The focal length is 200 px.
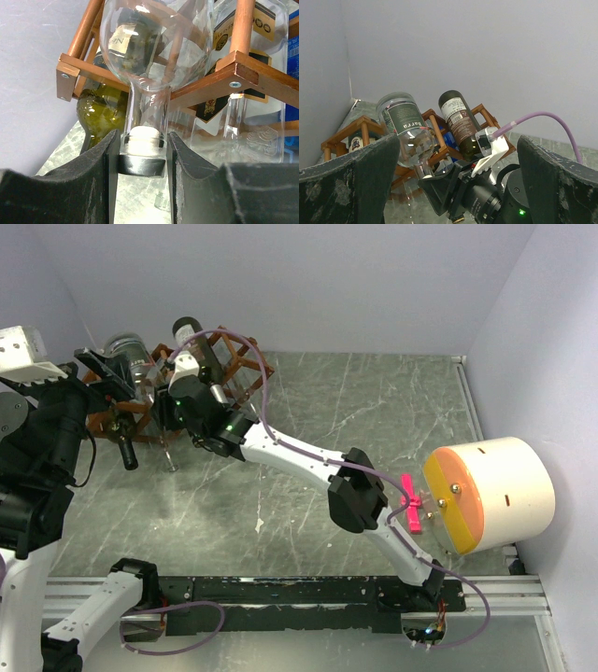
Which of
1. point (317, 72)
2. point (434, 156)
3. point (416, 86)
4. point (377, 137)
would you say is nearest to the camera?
point (434, 156)

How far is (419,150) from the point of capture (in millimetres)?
413

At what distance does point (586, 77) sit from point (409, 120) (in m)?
0.63

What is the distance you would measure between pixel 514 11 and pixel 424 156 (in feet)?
1.50

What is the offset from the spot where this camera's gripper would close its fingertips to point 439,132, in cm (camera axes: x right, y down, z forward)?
(-2.8, 3.0, 33.1)

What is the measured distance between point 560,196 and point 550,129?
2.835 feet

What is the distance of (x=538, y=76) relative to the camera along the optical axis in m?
0.68

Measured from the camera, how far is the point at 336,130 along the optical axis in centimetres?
72.4

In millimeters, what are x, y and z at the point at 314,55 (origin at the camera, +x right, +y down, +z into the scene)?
(-323, -138, 515)

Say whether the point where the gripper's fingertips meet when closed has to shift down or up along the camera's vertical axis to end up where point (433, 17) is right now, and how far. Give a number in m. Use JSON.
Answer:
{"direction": "up", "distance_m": 0.291}

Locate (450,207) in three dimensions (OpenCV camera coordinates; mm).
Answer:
(3, 151, 316)

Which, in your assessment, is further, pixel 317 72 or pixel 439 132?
pixel 317 72

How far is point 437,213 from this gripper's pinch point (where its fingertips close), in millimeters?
237

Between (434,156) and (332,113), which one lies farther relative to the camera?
(332,113)

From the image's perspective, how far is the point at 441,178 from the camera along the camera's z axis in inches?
12.93

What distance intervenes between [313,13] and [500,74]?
535 millimetres

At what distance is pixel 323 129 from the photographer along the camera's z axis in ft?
2.06

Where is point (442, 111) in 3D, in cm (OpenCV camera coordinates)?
(-1.6, -0.2, 55.1)

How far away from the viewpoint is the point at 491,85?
72.4 cm

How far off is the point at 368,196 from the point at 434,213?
0.52 metres

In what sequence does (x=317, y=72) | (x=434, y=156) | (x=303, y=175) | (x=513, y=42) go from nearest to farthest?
(x=303, y=175), (x=434, y=156), (x=317, y=72), (x=513, y=42)

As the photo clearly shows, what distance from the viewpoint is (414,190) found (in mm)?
562

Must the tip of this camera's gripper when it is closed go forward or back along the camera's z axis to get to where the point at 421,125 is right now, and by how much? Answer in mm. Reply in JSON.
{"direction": "forward", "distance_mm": 292}

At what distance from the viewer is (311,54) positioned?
0.50 meters

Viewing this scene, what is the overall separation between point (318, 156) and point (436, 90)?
1.386 feet

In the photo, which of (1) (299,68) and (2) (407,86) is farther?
(2) (407,86)

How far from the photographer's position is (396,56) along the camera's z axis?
684mm
